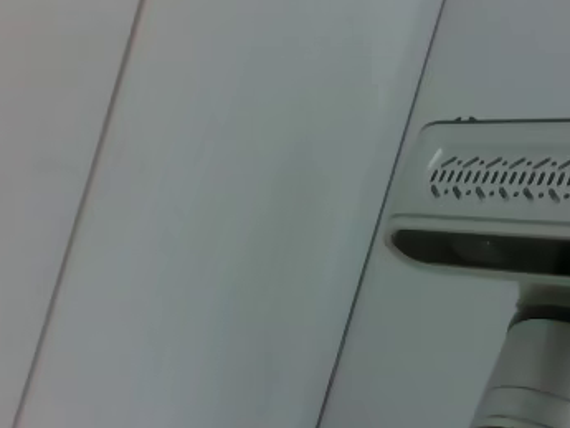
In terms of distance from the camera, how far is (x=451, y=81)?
978 mm

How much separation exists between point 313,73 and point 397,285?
0.769ft

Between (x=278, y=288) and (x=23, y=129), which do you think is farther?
(x=278, y=288)

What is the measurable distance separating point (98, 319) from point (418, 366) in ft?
1.184

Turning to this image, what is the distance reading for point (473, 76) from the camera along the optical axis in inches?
38.15

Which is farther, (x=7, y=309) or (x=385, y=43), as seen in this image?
(x=385, y=43)

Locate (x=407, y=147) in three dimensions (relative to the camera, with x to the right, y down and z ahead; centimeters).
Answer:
(11.9, -6.5, 98.3)

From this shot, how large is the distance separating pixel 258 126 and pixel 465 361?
298 millimetres

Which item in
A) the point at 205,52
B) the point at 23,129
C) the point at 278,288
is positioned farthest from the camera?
the point at 278,288

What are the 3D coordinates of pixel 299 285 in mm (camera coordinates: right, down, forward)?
(13, 62, 877)

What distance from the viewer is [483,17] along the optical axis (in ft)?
3.211

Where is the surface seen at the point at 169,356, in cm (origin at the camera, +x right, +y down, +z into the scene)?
(-8.5, 10.4, 73.7)

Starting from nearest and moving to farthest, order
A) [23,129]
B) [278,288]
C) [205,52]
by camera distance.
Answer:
[23,129] < [205,52] < [278,288]

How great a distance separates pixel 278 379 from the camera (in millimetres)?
878

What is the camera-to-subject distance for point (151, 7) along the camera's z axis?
65.0 centimetres

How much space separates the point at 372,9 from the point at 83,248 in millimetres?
379

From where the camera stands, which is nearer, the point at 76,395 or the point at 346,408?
the point at 76,395

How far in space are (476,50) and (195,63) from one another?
37.1 centimetres

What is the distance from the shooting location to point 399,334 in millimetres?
937

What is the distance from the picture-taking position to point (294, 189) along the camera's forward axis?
0.838m

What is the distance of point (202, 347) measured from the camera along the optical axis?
77.2 cm

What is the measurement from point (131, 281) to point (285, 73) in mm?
216

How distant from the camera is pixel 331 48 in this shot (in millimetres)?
847
